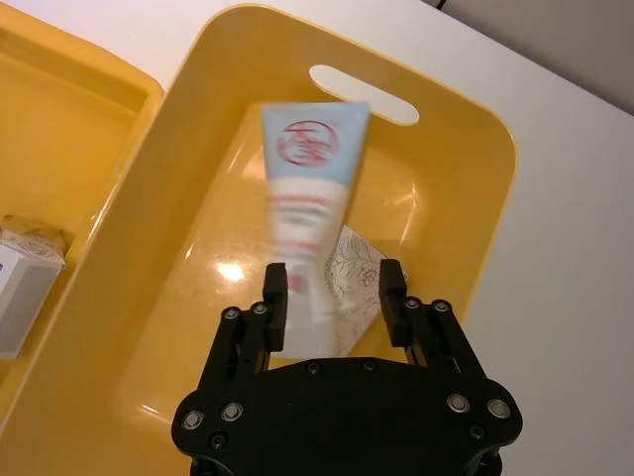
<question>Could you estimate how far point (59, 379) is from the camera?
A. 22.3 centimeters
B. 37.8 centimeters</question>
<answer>A</answer>
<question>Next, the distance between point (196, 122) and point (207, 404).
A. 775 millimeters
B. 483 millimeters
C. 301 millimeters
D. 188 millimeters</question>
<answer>D</answer>
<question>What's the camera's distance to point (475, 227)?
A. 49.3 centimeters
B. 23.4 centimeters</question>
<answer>B</answer>
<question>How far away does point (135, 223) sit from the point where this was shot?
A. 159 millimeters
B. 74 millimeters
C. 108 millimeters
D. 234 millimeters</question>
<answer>D</answer>
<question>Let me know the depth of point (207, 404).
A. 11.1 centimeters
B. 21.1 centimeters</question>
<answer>A</answer>
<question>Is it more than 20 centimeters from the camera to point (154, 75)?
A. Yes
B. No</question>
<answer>A</answer>
